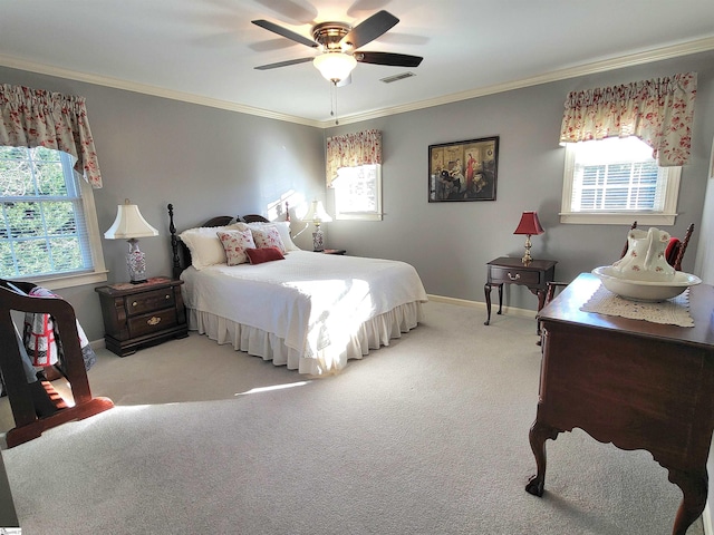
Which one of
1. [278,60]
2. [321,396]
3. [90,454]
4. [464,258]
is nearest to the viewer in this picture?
[90,454]

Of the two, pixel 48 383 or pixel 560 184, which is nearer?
pixel 48 383

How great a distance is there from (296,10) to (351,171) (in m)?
3.02

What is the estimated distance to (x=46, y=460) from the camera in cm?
190

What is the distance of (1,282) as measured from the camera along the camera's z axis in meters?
2.29

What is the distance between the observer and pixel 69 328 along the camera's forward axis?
2230 millimetres

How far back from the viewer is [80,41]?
2562 mm

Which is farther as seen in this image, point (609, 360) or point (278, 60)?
point (278, 60)

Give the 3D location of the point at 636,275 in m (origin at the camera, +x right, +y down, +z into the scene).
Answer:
(1.13, 0.03, 1.44)

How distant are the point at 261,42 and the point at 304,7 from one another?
58 centimetres

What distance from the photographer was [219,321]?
135 inches

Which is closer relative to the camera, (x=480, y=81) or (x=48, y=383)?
(x=48, y=383)

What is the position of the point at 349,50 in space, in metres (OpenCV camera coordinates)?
(-0.05, -1.50, 2.47)

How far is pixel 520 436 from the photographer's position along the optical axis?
202cm

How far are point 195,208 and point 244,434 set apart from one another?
9.31 ft

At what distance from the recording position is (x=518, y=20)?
2.40 m

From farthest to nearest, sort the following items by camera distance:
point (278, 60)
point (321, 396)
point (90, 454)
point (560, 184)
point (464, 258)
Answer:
point (464, 258) → point (560, 184) → point (278, 60) → point (321, 396) → point (90, 454)

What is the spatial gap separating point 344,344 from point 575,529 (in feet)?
6.02

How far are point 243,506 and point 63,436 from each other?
4.39 ft

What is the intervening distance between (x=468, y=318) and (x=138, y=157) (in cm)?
384

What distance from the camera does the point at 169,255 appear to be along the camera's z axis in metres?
3.91

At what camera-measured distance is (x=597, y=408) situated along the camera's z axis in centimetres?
137

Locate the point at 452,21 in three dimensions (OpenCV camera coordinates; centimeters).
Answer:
(64, -165, 240)
